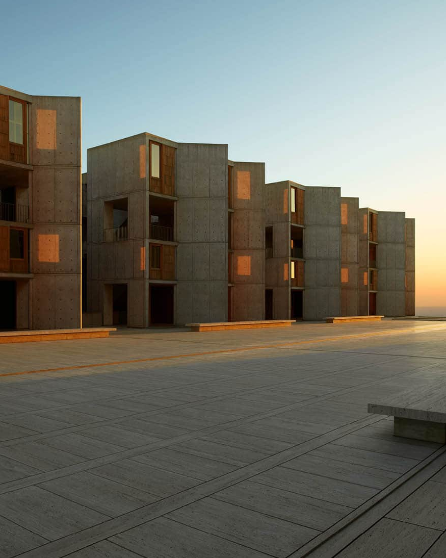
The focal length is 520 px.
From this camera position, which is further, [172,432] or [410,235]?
[410,235]

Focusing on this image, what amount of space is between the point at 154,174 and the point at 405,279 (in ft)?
109

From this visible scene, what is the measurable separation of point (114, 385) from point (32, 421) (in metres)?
2.67

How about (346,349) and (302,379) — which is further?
(346,349)

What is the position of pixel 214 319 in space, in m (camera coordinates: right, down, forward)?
(-0.56, 2.57, 33.39)

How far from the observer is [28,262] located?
25923mm

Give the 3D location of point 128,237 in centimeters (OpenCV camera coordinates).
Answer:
(-573, -249, 3170)

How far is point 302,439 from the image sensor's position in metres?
5.80

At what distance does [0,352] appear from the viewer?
610 inches

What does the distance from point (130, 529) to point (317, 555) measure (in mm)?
1257

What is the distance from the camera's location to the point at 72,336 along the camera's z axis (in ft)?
69.7

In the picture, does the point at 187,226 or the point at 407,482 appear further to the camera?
the point at 187,226

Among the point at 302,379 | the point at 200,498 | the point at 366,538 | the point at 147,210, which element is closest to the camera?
the point at 366,538

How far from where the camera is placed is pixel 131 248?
103 feet

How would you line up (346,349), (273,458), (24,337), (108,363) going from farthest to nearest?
(24,337)
(346,349)
(108,363)
(273,458)

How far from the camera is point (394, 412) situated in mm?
5714

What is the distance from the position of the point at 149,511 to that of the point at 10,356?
1154 cm

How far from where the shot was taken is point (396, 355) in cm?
1413

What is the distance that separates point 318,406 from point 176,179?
27038mm

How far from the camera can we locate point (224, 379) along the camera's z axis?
394 inches

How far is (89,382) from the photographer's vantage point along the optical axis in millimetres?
9658

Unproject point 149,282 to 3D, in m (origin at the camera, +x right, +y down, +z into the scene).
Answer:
(-4.39, 0.22, 31.06)

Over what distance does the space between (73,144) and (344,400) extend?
22278 millimetres
